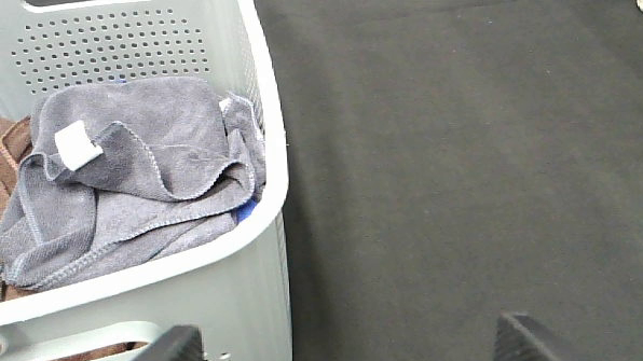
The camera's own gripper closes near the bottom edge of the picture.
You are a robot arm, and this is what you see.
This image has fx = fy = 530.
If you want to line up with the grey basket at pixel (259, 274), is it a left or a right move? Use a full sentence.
With respect to the fingers, the grey basket at pixel (259, 274) is located on the left.
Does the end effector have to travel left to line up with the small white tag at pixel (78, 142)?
Yes.
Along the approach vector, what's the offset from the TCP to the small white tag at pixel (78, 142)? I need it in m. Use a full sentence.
Moving straight along its axis, the tool tip reaches the level of the small white tag at pixel (78, 142) after 0.265m.
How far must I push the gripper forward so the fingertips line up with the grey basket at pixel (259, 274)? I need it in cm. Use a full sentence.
Moving straight along its axis, the tool tip reaches the level of the grey basket at pixel (259, 274) after 12.5cm.
